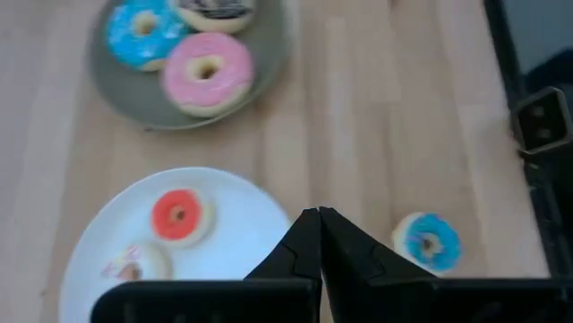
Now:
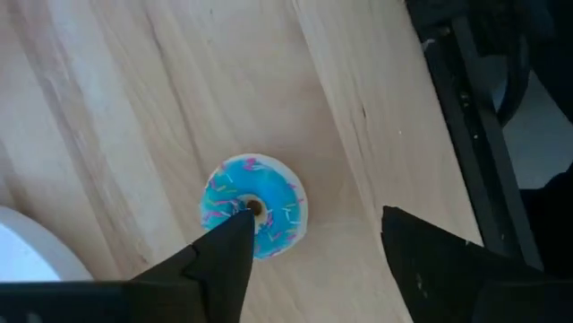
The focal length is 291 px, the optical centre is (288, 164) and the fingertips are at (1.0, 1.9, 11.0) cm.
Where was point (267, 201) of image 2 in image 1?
[443, 240]
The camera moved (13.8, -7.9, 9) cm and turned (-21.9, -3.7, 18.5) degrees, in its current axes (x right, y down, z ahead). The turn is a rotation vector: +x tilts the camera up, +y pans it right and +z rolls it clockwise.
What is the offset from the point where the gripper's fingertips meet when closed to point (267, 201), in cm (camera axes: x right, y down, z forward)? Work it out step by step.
Match in image 1: (443, 240)
Lens distortion: small
With the camera's turn undone = (443, 240) rotated by (21.9, 3.7, -18.5) degrees = (468, 71)
Parallax in x = 468 − 267 = 201 px
Pixels from centre = 468 − 288 = 180 px
Depth = (focal length × move right − pixels from centre × move ahead) ÷ parallax = (291 × 13.8 − 180 × 9) ÷ 201 = (4015.8 − 1620) ÷ 201 = 2395.8 ÷ 201 = 11.9 cm
Right of the camera = (x − centre x) × depth ÷ focal length = (267 − 288) × 11.9 ÷ 291 = -0.9 cm
Down from the camera = (y − centre y) × depth ÷ focal length = (201 − 164) × 11.9 ÷ 291 = 1.5 cm
Offset = (right, down, depth) − fingertips = (-0.9, 1.5, 11.9) − (1.0, 1.9, 11.0) = (-1.9, -0.4, 0.9) cm
Is that point where the fingertips would close? maybe
